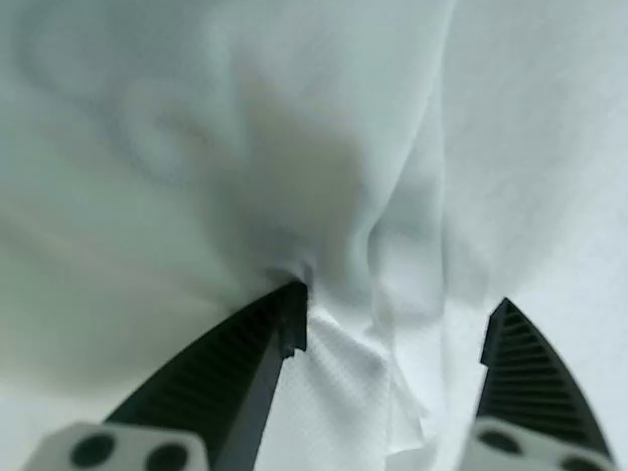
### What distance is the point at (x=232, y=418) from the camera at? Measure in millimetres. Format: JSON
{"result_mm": 85}

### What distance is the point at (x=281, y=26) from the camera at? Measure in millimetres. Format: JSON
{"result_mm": 100}

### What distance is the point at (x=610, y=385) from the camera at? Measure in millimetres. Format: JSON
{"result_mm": 146}

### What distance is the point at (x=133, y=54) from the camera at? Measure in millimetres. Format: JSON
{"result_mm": 100}

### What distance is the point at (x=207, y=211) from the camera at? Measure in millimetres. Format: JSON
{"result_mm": 121}

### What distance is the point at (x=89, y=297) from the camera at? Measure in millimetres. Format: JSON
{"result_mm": 129}

